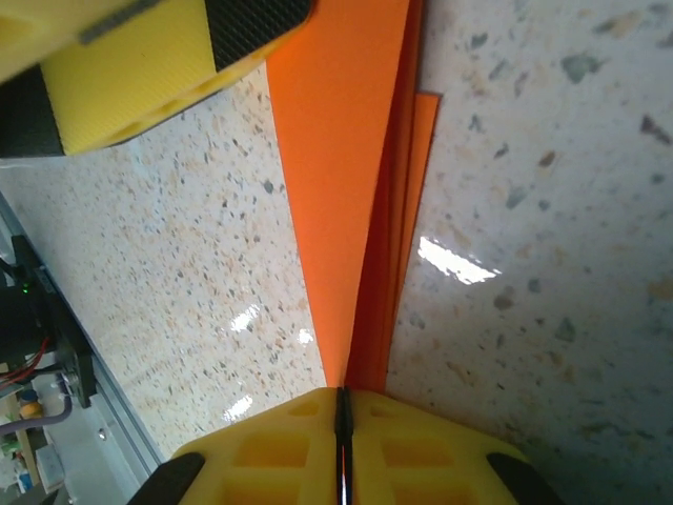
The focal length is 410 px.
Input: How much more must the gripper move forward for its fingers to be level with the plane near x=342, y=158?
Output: Around 13 millimetres
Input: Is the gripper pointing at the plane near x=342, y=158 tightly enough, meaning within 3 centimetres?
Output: No
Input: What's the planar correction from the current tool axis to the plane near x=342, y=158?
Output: Left: 1 millimetre, up: 54 millimetres
